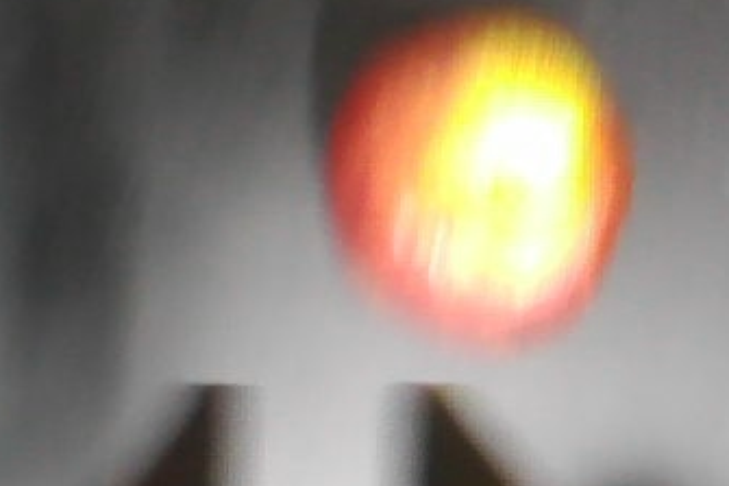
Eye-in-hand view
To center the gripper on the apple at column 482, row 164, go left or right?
Right.
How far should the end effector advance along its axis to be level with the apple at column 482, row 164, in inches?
5.2 in.
